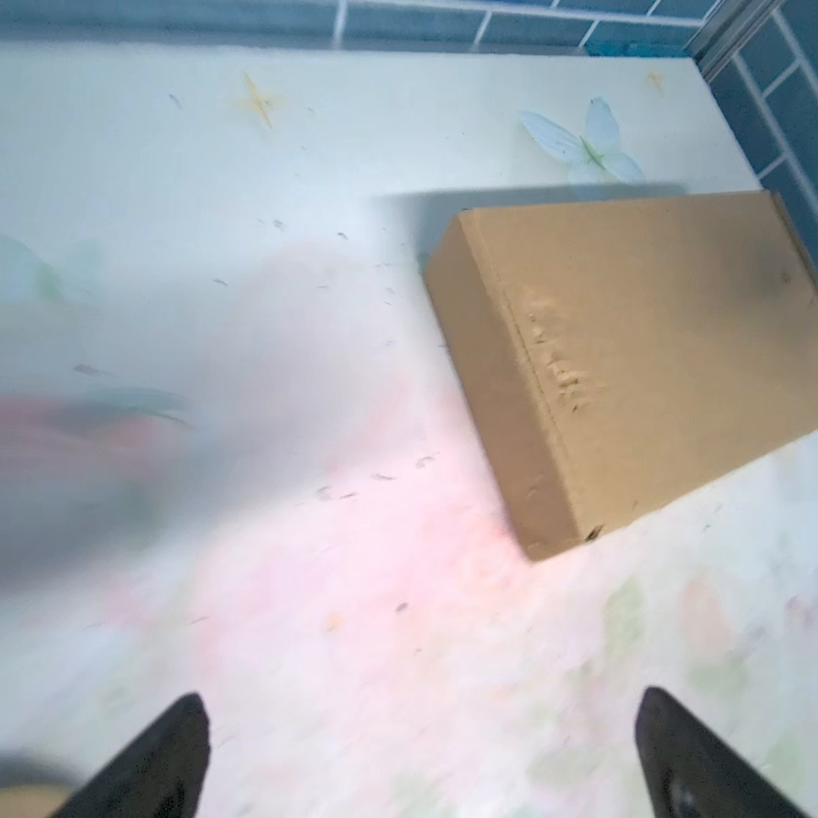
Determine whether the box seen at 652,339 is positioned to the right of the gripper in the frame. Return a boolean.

True

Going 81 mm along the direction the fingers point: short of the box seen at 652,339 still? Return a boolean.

True

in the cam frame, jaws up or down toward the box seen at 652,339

Up

